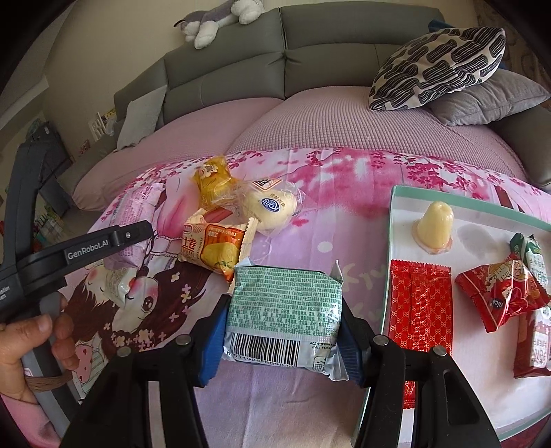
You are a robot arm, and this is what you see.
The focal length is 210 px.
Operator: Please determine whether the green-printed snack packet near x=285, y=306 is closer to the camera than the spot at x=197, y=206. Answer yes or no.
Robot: yes
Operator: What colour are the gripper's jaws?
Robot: Black
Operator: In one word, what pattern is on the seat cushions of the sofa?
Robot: Striped
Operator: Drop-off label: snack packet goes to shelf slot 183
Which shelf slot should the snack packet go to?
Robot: Slot 183
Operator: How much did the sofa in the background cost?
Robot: The photo doesn't show what the sofa cost, so I can't tell.
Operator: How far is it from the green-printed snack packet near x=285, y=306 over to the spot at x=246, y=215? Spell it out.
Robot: twelve centimetres
